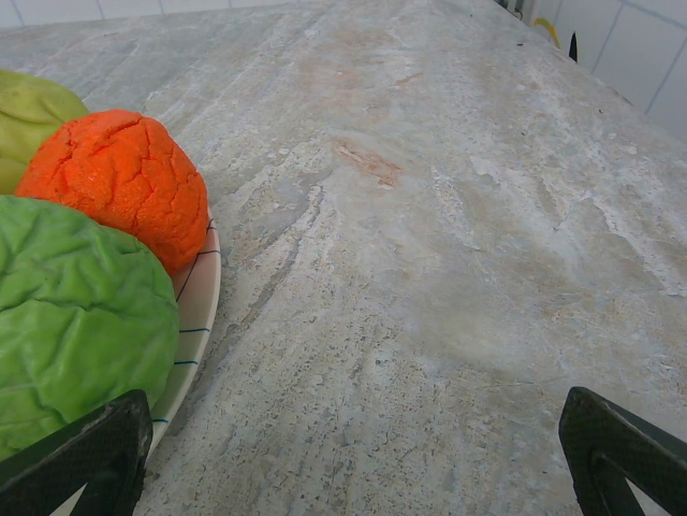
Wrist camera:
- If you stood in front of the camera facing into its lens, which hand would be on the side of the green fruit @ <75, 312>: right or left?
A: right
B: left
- A
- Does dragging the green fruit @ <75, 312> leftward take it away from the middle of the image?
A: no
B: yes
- B
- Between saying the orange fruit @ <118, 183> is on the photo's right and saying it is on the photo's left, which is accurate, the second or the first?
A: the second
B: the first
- A
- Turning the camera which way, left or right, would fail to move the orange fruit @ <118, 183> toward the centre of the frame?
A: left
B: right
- B
